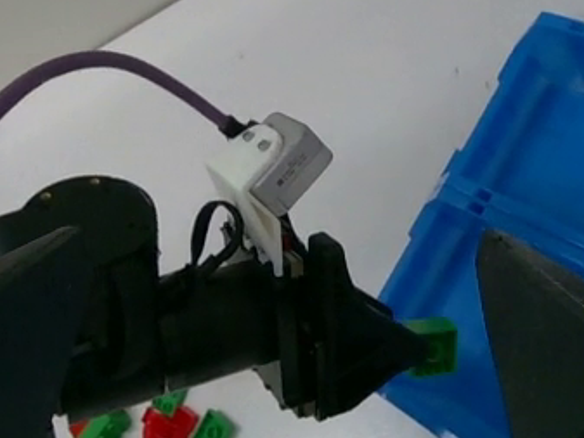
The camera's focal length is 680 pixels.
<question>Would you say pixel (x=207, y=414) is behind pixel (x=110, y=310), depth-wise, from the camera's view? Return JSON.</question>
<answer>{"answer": true}</answer>
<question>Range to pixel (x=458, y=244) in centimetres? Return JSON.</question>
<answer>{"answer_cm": 58.4}</answer>
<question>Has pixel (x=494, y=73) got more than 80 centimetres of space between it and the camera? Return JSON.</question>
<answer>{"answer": false}</answer>
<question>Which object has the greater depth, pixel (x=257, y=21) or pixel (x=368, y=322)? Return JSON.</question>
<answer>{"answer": "pixel (x=257, y=21)"}</answer>
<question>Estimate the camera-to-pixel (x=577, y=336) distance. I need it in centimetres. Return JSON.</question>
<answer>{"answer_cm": 9.5}</answer>
